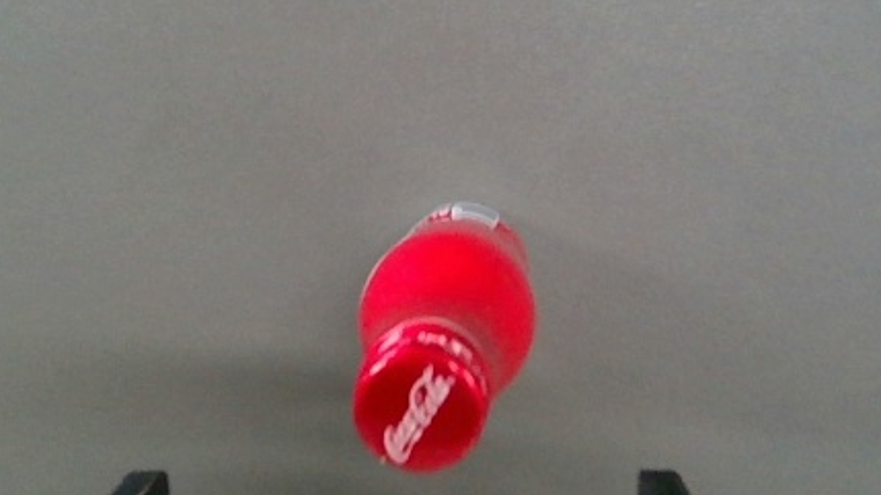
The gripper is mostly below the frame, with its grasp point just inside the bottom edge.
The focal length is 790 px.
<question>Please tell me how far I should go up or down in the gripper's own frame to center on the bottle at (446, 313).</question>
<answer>1.2 inches up</answer>
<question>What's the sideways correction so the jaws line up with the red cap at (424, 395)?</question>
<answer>0.2 inches right</answer>
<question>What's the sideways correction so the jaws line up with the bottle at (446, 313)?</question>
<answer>0.4 inches right</answer>
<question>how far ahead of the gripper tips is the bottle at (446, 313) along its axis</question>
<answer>0.6 inches</answer>
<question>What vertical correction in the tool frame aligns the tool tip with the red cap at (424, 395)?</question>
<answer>0.8 inches up</answer>
